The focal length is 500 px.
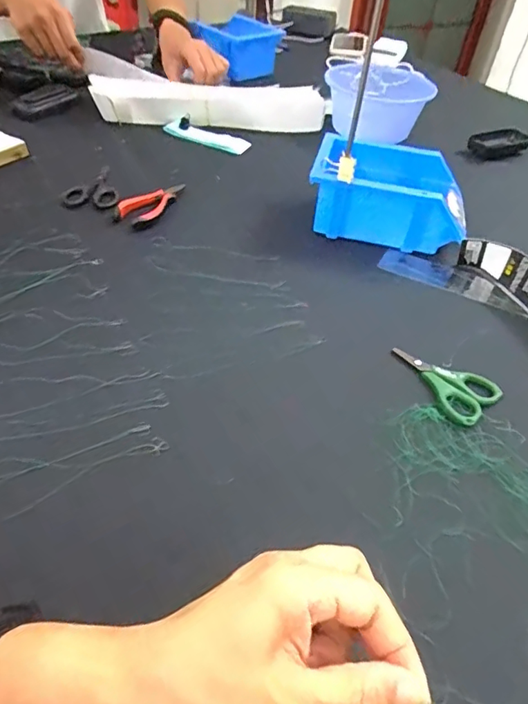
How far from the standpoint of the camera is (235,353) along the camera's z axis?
1.512ft

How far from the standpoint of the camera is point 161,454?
38.2cm

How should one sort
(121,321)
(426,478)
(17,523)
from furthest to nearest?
(121,321) → (426,478) → (17,523)

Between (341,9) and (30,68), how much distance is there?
1.975m

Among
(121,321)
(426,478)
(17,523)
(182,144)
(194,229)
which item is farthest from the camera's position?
(182,144)

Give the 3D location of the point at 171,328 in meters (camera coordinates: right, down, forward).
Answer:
(-0.089, -0.023, 0.482)

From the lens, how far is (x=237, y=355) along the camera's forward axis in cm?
46.0

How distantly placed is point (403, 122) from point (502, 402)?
20.89 inches

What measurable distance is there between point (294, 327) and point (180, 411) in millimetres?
145

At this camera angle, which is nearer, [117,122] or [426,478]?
[426,478]

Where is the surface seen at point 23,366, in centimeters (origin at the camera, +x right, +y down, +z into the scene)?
(-21.1, 1.3, 44.3)

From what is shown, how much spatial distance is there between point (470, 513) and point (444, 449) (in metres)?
0.054

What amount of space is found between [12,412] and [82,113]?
0.577m

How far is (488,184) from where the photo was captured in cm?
82.6

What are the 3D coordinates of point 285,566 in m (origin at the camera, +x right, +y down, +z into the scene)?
(0.009, 0.090, 0.212)

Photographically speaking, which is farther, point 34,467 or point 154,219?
point 154,219

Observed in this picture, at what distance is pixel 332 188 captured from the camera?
554 mm

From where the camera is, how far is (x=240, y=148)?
768 mm

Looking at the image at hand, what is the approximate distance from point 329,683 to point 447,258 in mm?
503

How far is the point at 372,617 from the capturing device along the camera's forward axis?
8.53 inches

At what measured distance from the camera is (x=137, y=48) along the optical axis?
100.3 cm

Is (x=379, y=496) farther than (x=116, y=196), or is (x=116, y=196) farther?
(x=116, y=196)

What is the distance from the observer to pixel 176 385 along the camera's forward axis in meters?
0.432
